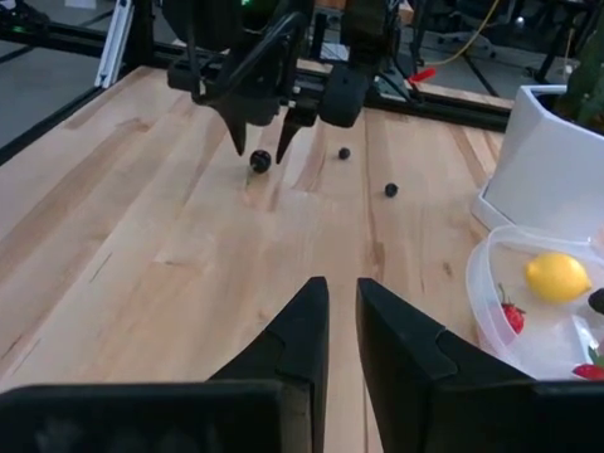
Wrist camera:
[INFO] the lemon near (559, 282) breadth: 5.0 centimeters
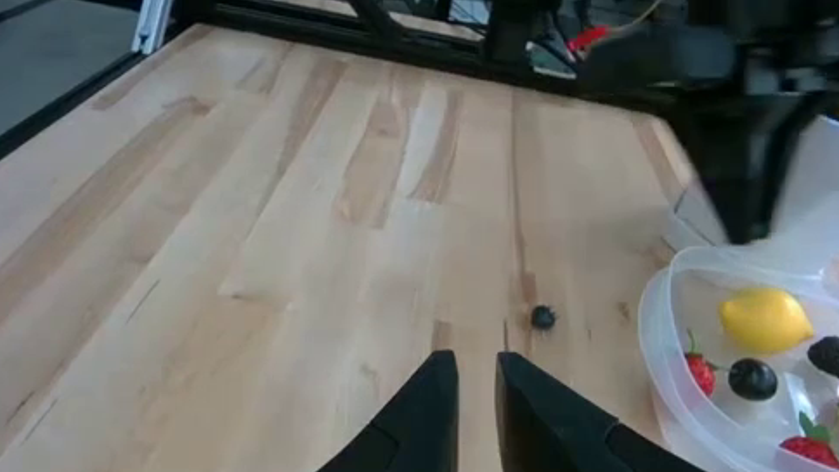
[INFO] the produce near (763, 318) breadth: 4.5 centimeters
